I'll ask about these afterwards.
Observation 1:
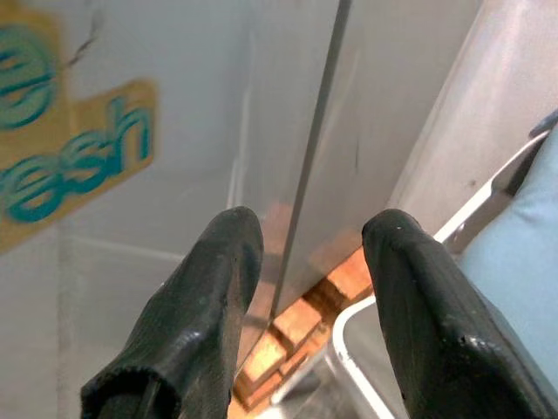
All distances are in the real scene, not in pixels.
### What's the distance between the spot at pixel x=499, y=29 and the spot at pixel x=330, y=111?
about 409 mm

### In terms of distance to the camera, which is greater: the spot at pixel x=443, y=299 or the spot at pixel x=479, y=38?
the spot at pixel x=479, y=38

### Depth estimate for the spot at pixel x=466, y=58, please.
about 663 mm

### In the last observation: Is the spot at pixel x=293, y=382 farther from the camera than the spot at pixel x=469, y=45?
yes

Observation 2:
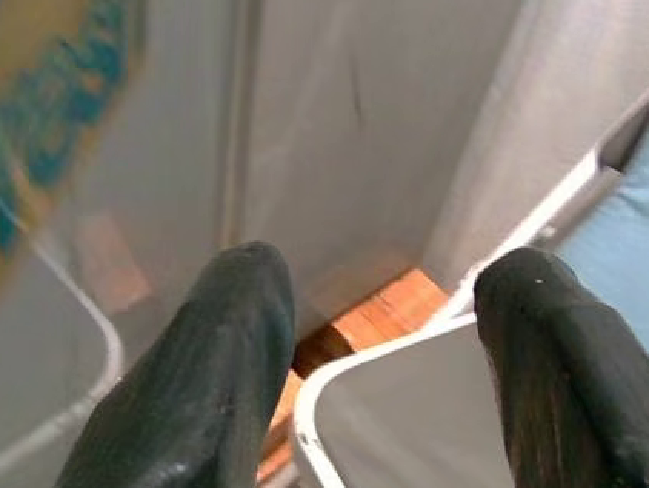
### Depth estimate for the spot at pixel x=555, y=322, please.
about 73 mm

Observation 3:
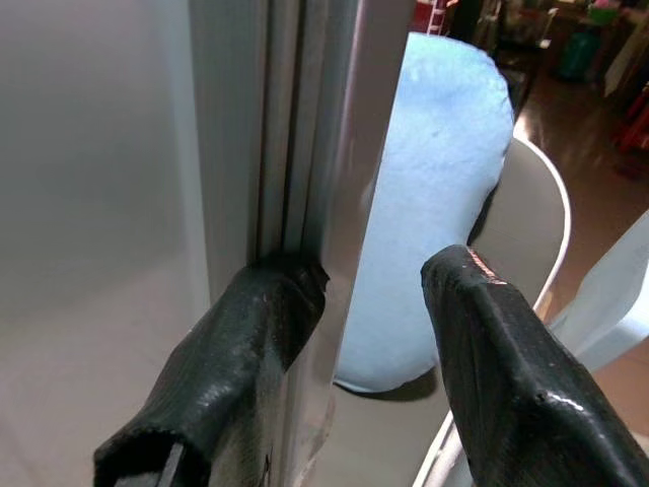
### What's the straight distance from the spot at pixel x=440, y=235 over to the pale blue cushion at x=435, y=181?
about 60 mm

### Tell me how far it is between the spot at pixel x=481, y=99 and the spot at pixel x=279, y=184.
about 407 mm

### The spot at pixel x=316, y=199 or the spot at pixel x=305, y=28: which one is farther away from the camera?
the spot at pixel x=316, y=199

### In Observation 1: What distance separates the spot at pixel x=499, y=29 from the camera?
about 609 mm

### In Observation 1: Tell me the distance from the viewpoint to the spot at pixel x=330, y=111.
about 436 mm

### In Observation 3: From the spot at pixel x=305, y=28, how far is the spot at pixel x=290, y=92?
about 11 mm

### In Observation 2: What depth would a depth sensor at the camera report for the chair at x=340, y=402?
about 541 mm

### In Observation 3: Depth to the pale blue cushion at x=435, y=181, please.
about 446 mm

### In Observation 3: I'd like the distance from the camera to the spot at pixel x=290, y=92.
about 78 mm

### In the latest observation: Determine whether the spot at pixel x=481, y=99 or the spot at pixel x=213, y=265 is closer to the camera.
the spot at pixel x=213, y=265

